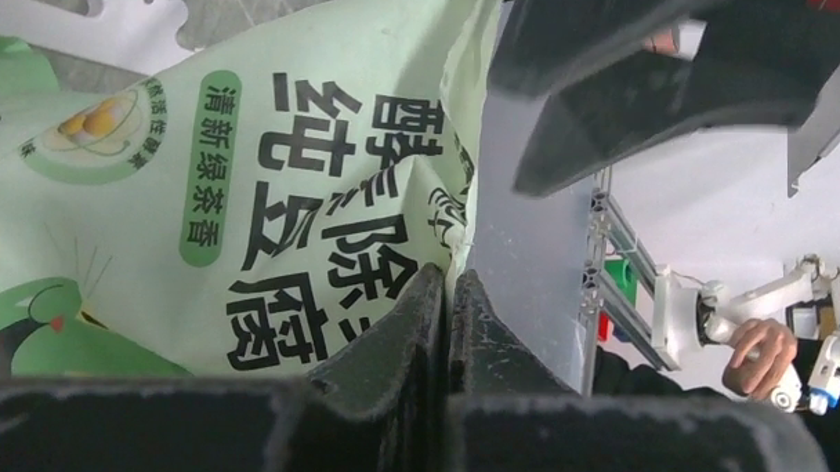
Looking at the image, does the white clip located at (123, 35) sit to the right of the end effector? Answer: Nope.
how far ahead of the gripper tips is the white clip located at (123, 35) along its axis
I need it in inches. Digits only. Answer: 7.1
